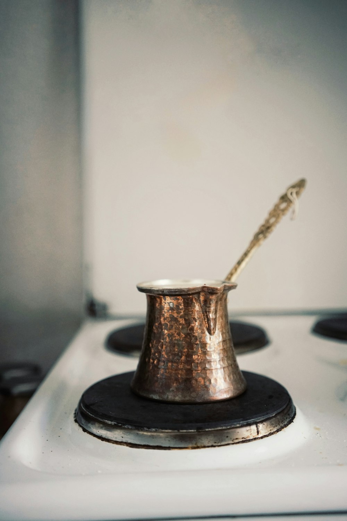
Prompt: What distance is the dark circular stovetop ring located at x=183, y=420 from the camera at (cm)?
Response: Approximately 42.8cm.

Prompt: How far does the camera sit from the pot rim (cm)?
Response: I'd estimate 51.3cm.

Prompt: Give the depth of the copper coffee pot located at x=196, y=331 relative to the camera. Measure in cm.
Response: Looks like 46.4cm.

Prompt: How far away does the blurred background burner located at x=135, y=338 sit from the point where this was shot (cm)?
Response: I'd say 71.5cm.

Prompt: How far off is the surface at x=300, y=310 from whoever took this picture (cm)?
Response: 94.0cm, roughly.

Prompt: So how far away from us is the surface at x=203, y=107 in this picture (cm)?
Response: Somewhere near 93.0cm.

